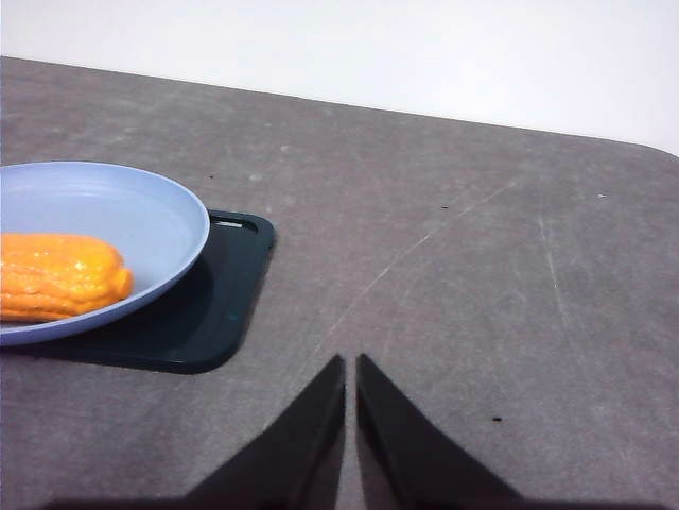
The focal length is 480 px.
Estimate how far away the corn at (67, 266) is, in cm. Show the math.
Real size ≈ 4.6 cm
Edge pixels: (67, 234), (67, 318)
Size in pixels = 318 − 234 = 84 px
Distance = focal length × real size / size in pixels = 480 × 4.6 / 84 = 26.3 cm
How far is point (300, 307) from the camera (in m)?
0.32
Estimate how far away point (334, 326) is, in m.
0.31
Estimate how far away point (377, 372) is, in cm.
10.7
